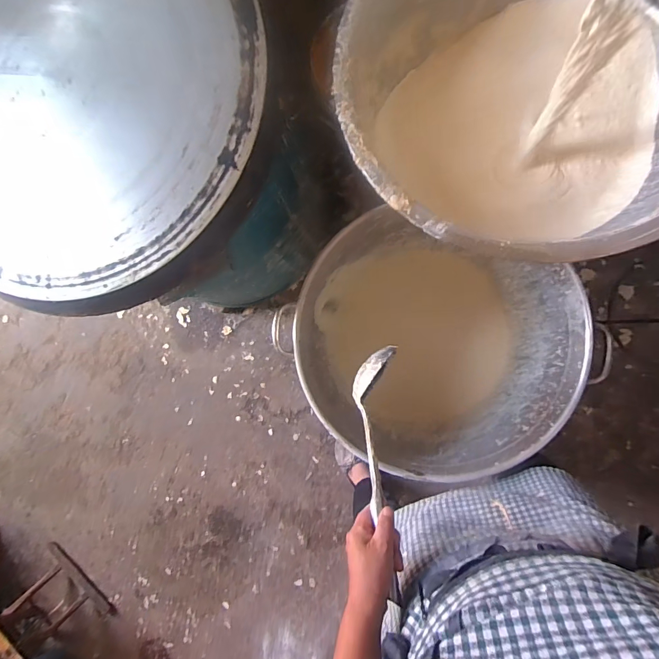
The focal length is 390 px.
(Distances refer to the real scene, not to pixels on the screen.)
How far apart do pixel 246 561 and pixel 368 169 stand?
1282 millimetres

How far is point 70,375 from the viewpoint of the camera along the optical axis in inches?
57.25

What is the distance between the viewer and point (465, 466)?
0.703m

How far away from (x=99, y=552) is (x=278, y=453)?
0.743 metres

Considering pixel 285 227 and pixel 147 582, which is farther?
pixel 147 582

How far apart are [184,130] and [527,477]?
77.3cm

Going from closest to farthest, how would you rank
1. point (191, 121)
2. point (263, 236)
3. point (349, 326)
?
point (191, 121) → point (263, 236) → point (349, 326)

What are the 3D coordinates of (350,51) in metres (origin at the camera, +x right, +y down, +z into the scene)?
(0.031, -0.397, 0.552)

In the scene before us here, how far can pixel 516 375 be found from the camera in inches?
36.79

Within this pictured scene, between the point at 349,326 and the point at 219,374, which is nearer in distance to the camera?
the point at 349,326

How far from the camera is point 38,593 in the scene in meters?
1.343

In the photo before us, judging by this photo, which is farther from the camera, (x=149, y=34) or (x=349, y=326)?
(x=349, y=326)

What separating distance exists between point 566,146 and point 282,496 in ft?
3.874

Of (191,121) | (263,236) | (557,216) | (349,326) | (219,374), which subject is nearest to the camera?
(191,121)

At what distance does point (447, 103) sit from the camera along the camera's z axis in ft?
2.327

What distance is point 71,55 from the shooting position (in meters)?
0.563

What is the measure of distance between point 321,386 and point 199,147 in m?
0.509

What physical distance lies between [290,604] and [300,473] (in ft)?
1.416

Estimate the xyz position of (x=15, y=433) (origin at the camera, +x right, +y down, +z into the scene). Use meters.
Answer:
(-1.154, 0.383, 1.419)

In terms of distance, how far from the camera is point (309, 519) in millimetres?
1242

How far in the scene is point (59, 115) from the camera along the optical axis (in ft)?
1.838

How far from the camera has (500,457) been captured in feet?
2.263

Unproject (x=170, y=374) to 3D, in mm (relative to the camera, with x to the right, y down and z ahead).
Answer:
(-545, 156, 1324)
